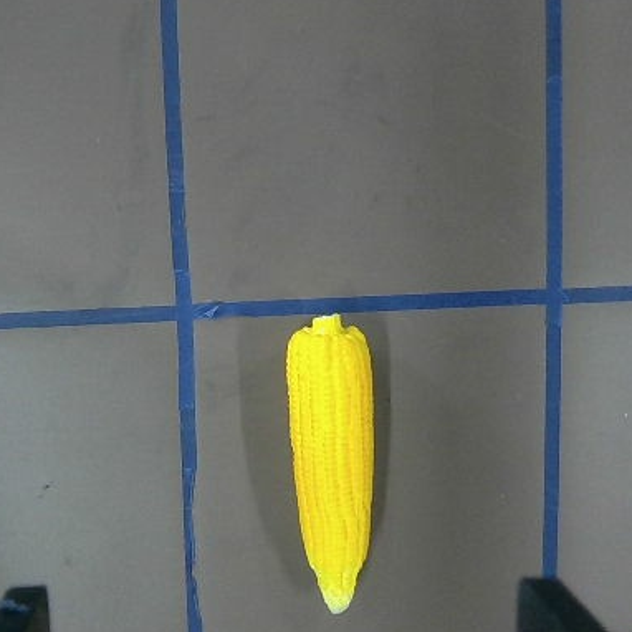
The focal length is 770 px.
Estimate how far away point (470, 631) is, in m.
0.51
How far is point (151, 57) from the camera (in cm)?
46.5
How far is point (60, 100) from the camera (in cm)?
46.7
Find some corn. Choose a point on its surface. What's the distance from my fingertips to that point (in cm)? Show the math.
Where the fingertips would meet: at (279, 600), depth: about 16.0 cm
Corn: at (330, 374), depth: about 44.8 cm
Forward = object depth - fingertip depth = 44.8 - 16.0 = 28.8 cm
Right of the fingertips: about 5.2 cm
Down from the fingertips: about -2.8 cm
Distance = sqrt(forward^2 + right^2 + down^2) = sqrt(28.8^2 + 5.2^2 + (-2.8)^2) = 29.4 cm
